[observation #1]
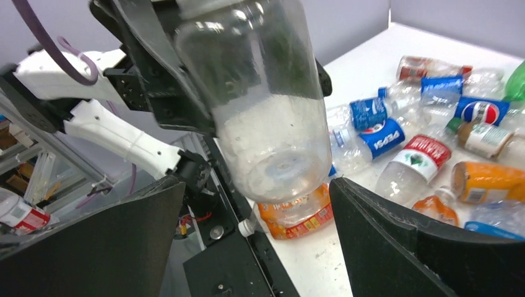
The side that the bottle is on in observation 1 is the right.
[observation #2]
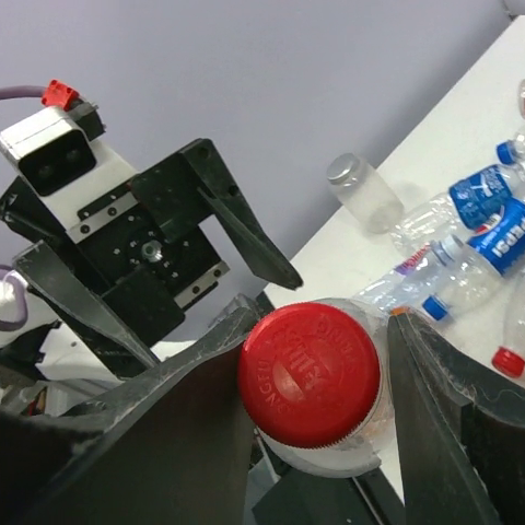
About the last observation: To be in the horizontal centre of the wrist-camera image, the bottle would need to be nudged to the left.
